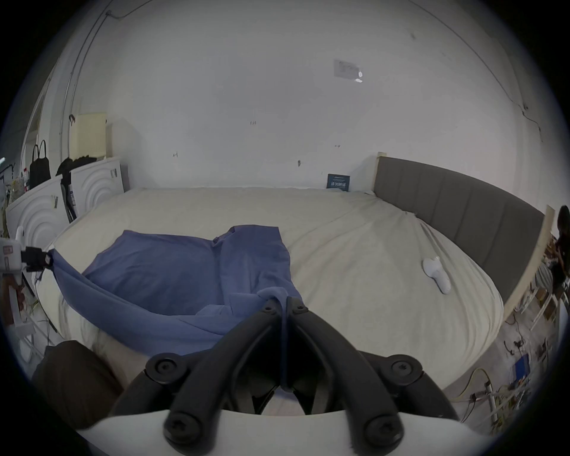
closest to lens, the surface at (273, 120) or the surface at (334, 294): The surface at (334, 294).
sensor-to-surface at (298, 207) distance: 76.4 centimeters.
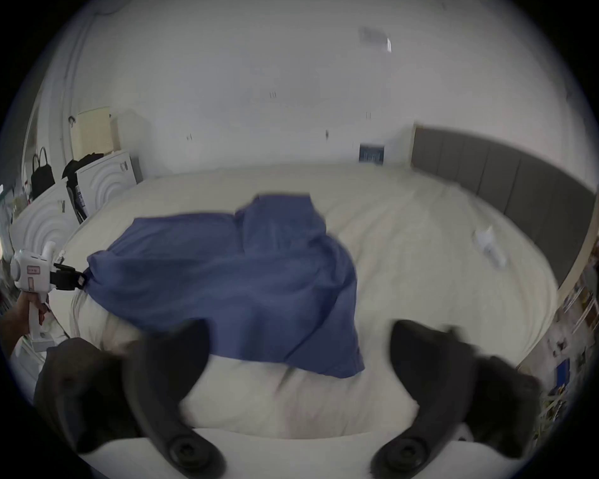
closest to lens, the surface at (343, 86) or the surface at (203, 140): The surface at (343, 86).
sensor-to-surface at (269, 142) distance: 106.2 centimeters.
